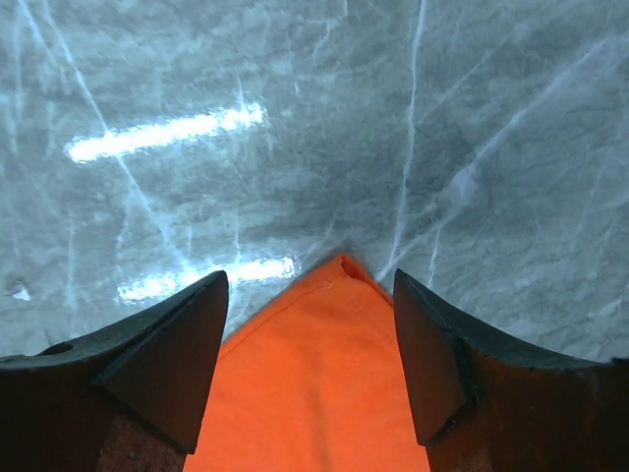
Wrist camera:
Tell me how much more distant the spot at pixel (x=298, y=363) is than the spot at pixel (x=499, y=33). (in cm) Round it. I'd say 5 centimeters.
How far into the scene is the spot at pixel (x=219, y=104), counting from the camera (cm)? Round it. Estimated at 17 centimeters.
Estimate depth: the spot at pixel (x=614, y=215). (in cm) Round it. Roughly 18 centimeters from the viewpoint.
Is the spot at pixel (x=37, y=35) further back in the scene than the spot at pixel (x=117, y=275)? No.
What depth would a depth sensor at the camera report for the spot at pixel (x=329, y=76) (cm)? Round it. I'd say 17 centimeters.
